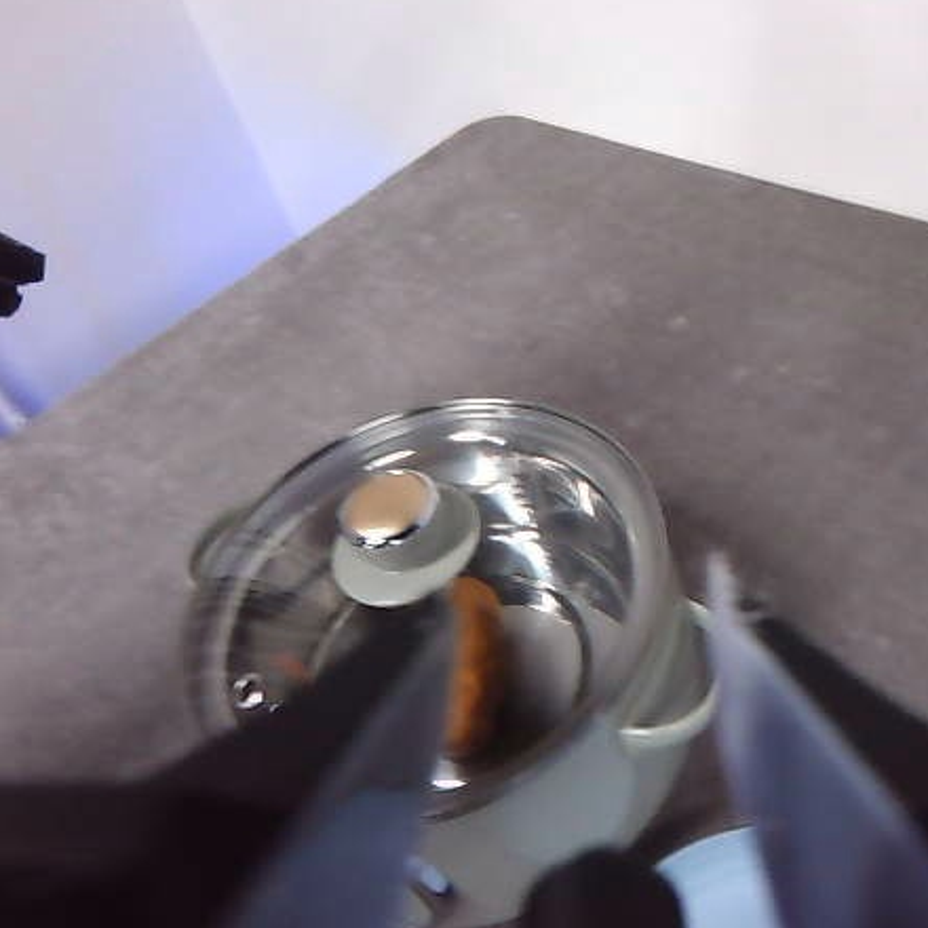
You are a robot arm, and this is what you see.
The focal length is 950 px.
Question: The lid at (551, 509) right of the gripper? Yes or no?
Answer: No

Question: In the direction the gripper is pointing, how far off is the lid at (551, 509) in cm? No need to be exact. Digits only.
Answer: 36

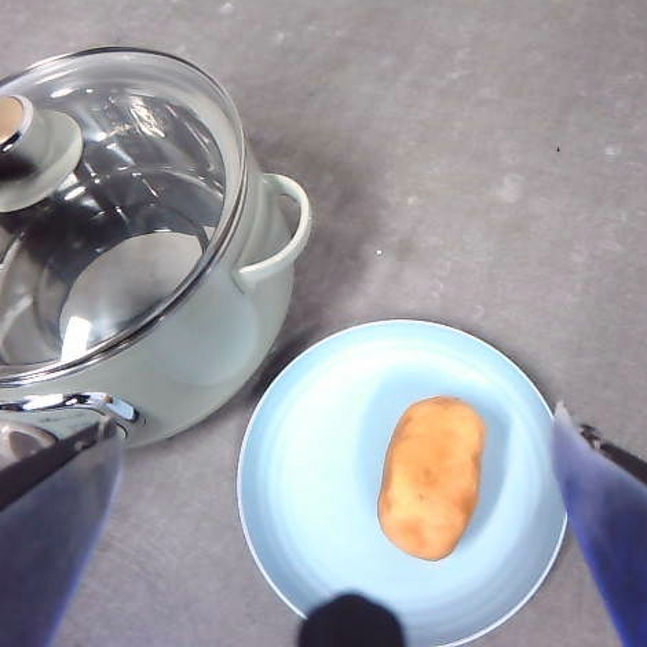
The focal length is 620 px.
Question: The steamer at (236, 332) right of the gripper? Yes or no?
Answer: No

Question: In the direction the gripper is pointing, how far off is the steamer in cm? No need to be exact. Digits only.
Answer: 23

